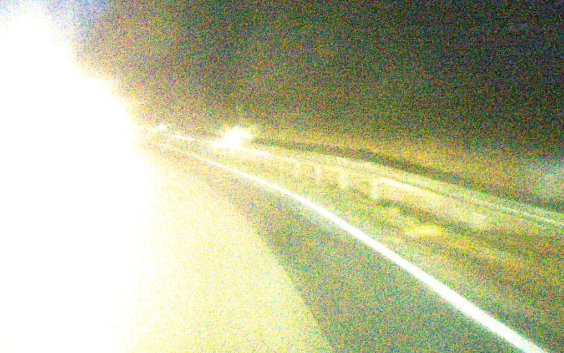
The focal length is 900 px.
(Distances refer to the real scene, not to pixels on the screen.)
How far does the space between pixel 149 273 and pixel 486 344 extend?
3989 mm

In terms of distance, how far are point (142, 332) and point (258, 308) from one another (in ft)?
4.21

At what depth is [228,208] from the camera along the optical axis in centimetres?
1630

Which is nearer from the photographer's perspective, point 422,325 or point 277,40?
point 422,325

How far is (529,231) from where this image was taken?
12.9 m

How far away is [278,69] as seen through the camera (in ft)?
140

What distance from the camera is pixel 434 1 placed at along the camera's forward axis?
24.0 metres

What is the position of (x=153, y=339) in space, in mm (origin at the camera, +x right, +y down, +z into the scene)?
(-957, 1156, 6696)

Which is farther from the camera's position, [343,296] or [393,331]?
[343,296]

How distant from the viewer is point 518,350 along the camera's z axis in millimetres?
6537

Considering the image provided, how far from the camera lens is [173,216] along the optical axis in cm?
1489

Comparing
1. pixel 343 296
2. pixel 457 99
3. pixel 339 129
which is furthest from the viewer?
pixel 339 129

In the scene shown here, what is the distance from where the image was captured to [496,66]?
22132mm

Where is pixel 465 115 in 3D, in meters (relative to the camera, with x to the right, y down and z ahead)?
(4.14, -1.34, 20.67)

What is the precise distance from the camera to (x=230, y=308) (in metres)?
7.56

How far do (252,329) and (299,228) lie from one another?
6.43 meters

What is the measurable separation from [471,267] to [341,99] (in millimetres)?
22766

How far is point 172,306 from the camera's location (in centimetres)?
767

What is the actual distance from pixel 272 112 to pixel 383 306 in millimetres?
30973

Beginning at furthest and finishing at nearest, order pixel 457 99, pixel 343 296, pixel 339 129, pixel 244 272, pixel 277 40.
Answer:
pixel 277 40, pixel 339 129, pixel 457 99, pixel 244 272, pixel 343 296

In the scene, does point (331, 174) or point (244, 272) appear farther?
point (331, 174)

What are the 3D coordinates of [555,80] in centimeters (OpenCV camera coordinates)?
(576, -193, 1930)

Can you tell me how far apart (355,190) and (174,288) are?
12075mm
